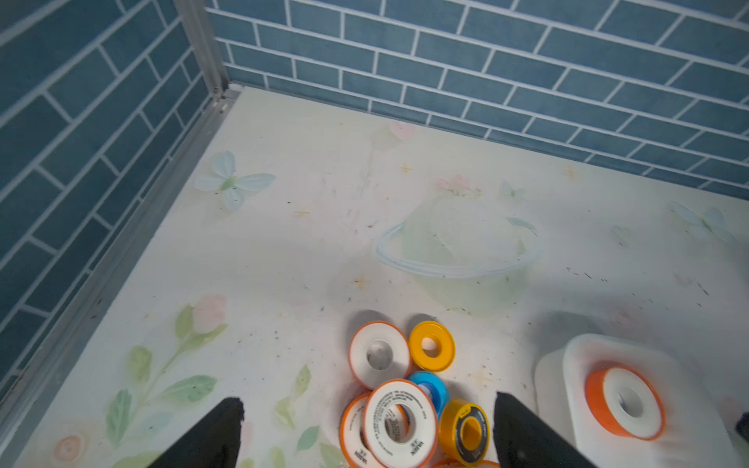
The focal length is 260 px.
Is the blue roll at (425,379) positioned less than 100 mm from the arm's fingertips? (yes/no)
No

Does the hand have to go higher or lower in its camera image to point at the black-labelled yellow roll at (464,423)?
down

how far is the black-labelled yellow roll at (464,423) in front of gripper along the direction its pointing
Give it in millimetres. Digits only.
106

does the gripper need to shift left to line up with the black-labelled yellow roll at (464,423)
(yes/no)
No

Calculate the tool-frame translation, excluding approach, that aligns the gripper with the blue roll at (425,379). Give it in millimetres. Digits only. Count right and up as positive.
(68, -170)

